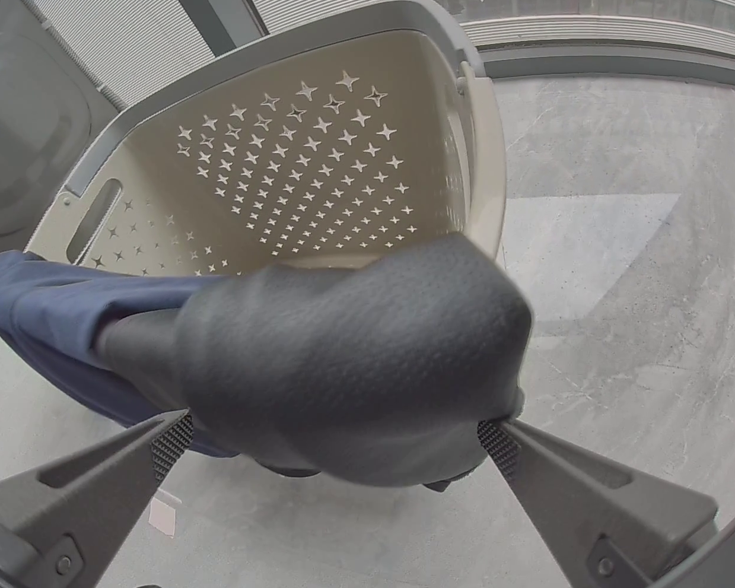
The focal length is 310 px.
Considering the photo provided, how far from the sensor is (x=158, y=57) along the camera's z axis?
1.966 ft

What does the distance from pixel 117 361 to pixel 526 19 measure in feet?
3.157

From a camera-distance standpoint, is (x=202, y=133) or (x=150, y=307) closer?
(x=150, y=307)

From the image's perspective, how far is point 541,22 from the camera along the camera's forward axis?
0.532 m

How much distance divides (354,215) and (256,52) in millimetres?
237

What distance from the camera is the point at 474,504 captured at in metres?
0.326

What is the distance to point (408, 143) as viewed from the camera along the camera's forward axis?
10.93 inches

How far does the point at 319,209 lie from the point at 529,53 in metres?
0.667

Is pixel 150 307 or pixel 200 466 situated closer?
pixel 150 307

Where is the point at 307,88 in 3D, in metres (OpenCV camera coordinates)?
(-0.051, -0.185, 0.237)

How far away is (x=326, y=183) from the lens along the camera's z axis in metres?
0.354

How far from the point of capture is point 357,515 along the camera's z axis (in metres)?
0.351

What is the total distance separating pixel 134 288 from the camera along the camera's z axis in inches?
6.55

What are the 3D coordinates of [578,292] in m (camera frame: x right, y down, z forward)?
(0.299, 0.004, 0.397)

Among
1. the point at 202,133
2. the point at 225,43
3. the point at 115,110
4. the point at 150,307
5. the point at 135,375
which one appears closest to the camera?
the point at 135,375

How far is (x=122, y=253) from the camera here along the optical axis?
28.9cm

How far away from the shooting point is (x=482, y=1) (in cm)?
51.1

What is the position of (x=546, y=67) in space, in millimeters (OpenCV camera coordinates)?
(448, -522, 570)

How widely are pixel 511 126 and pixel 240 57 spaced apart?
55.1cm

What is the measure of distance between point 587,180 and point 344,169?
43.6 centimetres

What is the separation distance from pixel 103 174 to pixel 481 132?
382 millimetres

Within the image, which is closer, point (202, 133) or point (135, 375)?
point (135, 375)

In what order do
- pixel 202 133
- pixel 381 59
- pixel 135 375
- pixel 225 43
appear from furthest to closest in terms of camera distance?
1. pixel 225 43
2. pixel 202 133
3. pixel 381 59
4. pixel 135 375
